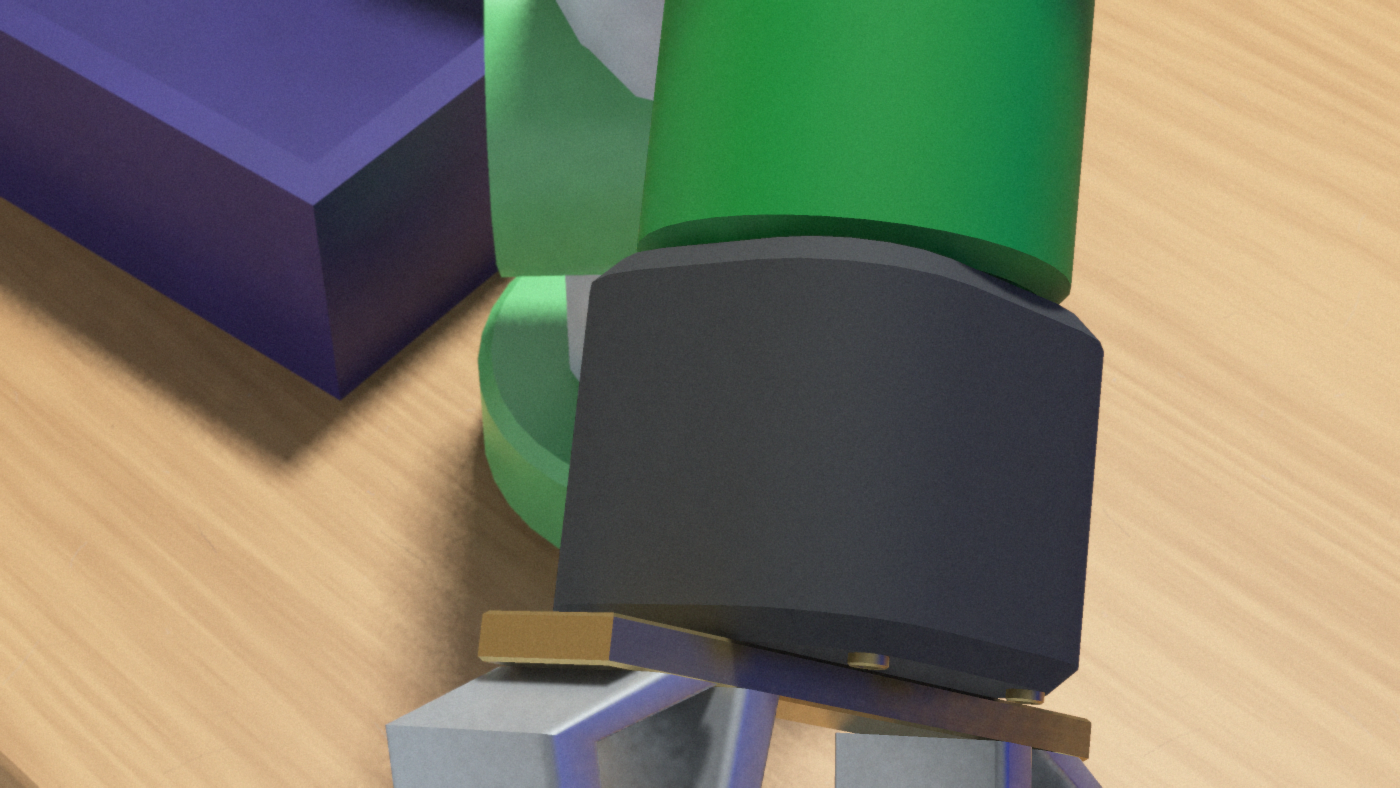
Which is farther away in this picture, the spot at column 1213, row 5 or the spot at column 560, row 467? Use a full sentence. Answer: Between the spot at column 1213, row 5 and the spot at column 560, row 467, the greater distance from the camera belongs to the spot at column 1213, row 5.
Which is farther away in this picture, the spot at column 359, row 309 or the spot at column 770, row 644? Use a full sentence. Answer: Between the spot at column 359, row 309 and the spot at column 770, row 644, the greater distance from the camera belongs to the spot at column 359, row 309.
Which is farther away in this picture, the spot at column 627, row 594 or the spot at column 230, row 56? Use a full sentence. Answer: Between the spot at column 627, row 594 and the spot at column 230, row 56, the greater distance from the camera belongs to the spot at column 230, row 56.
